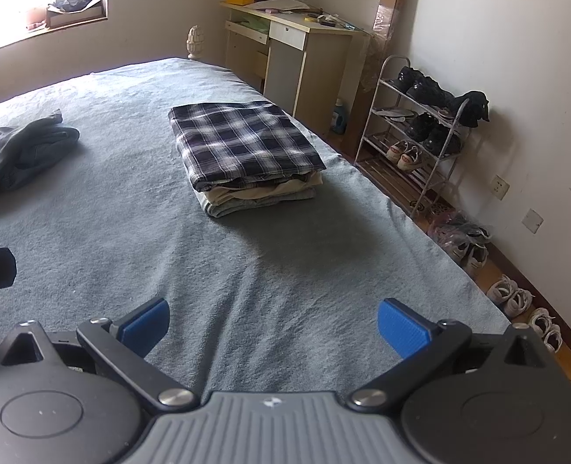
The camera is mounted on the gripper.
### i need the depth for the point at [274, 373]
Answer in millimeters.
The depth is 224 millimeters.

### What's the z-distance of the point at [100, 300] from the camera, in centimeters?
24.9 centimeters from the camera.

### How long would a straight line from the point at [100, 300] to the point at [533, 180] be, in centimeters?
Just about 91.0 centimeters.

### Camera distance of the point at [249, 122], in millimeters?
The point at [249, 122] sits about 357 millimeters away.

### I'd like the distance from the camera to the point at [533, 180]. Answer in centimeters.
Maybe 65.4 centimeters.

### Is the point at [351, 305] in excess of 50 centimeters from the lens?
no

